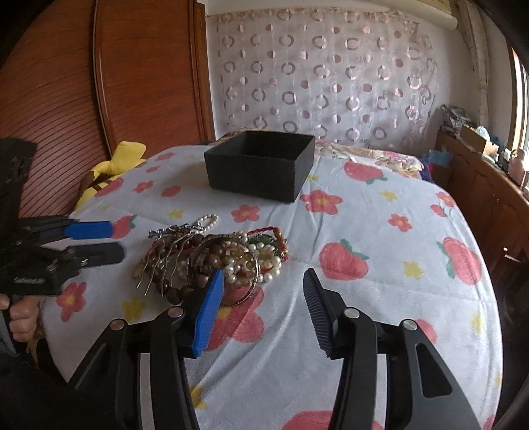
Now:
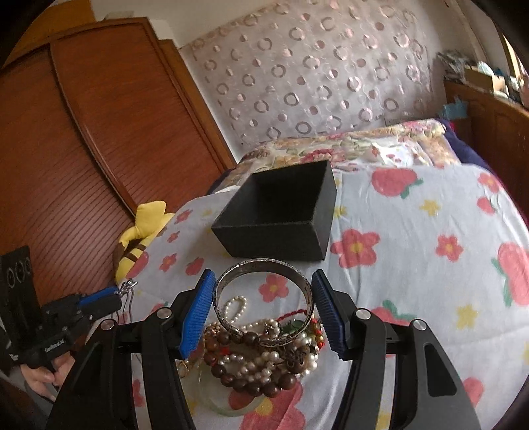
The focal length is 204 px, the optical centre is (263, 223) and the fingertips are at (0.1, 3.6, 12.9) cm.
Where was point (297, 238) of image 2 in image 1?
[276, 175]
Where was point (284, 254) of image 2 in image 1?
[259, 192]
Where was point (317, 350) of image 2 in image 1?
[281, 260]
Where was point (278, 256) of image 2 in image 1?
[254, 193]
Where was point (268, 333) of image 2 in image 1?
[236, 240]
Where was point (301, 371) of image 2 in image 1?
[264, 274]
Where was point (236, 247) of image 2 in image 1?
[218, 178]
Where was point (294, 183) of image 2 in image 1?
[284, 138]
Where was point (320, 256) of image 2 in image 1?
[291, 198]
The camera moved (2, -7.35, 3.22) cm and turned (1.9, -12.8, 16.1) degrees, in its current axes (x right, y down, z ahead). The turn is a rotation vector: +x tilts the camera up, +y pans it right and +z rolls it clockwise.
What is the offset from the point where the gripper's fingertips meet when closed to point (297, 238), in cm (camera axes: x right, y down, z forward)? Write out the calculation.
Same point in image 1: (276, 175)
Lens distortion: small
With the camera's turn undone = (276, 175) rotated by (-1.9, 12.8, -16.1) degrees = (309, 172)
Shift in y = 172 − 238 = -66 px
Pixels from centre = 172 − 223 = -51 px
Depth = (focal length × move down − pixels from centre × move ahead) ÷ shift = (204 × (-7.35) − (-51) × 3.22) ÷ (-66) = (-1499.4 − (-164.22)) ÷ (-66) = -1335.18 ÷ (-66) = 20.2 cm
Right of the camera = (x − centre x) × depth ÷ focal length = (297 − 263) × 20.2 ÷ 204 = 3.4 cm
Down from the camera = (y − centre y) × depth ÷ focal length = (238 − 223) × 20.2 ÷ 204 = 1.5 cm
From the fingertips = (right, down, depth) − fingertips = (3.4, 1.5, 20.2) − (0.1, 3.6, 12.9) = (3.3, -2.1, 7.3) cm
If I closed now, would that point be between the fingertips? no
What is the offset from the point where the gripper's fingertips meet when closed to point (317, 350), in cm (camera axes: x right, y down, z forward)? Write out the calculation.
Same point in image 1: (281, 260)
Lens distortion: too large to triangulate
Depth ≈ 13.0 cm
Right of the camera ≈ 4.1 cm
Down from the camera ≈ 9.7 cm
From the fingertips = (right, down, depth) − fingertips = (4.1, 9.7, 13.0) − (0.1, 3.6, 12.9) = (4.0, 6.1, 0.1) cm
If I closed now, would that point be between the fingertips? no
